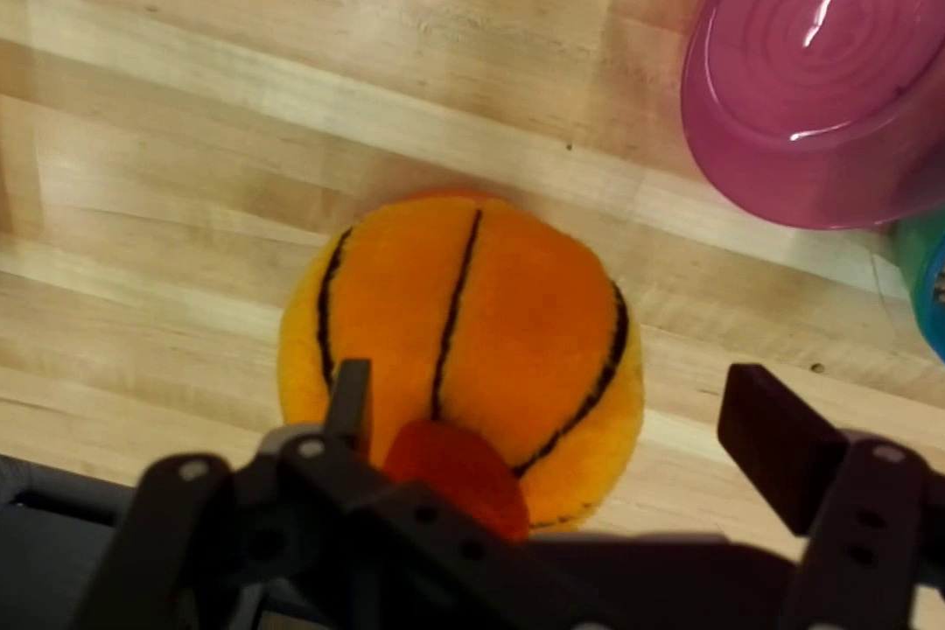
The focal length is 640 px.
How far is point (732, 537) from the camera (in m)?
0.42
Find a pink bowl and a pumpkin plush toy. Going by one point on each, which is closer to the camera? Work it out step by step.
Pink bowl: at (836, 86), depth ≈ 24.4 cm
Pumpkin plush toy: at (451, 291), depth ≈ 19.4 cm
Depths: 19.4 < 24.4
Closer to the camera: pumpkin plush toy
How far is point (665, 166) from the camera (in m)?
0.27
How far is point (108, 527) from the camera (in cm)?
228.6
